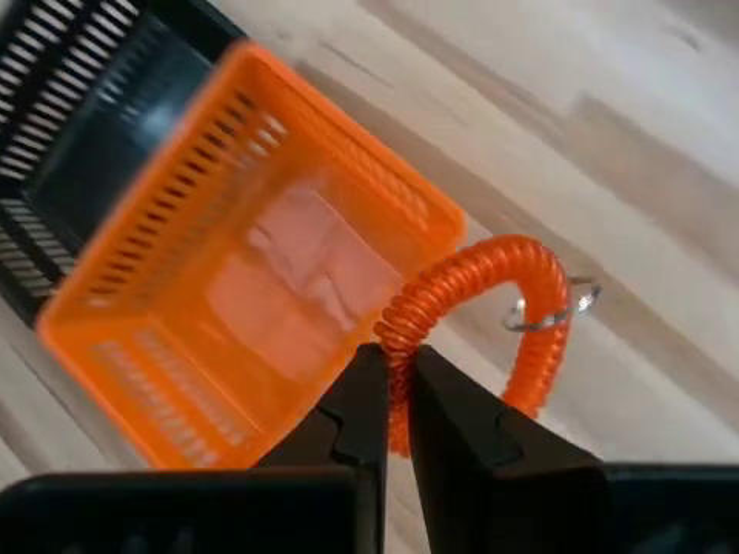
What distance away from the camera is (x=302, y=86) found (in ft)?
0.590

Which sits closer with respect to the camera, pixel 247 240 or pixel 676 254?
pixel 676 254

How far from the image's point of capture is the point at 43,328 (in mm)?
202

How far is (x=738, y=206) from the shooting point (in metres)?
0.201

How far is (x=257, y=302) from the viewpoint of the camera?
9.47 inches

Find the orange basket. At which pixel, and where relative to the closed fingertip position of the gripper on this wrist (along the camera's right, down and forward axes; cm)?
(254, 277), offset (-6.2, -1.9, 13.1)

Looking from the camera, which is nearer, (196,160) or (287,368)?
(196,160)

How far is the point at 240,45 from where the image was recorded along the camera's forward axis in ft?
0.605

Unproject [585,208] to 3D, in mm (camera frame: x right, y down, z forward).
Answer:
(90, -29, 213)

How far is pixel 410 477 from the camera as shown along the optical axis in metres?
0.226

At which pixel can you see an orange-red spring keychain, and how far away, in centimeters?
[482, 314], 22.0 centimeters

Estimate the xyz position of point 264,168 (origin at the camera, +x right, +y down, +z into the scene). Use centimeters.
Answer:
(-5.1, -5.2, 24.0)

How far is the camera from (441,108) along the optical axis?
0.226 meters

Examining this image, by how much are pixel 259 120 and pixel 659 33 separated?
0.170 meters

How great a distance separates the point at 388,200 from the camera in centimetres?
21.4

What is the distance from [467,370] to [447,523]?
15.0cm

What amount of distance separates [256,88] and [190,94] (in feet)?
0.236

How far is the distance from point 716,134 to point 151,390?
259 mm

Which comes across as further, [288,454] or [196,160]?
[196,160]
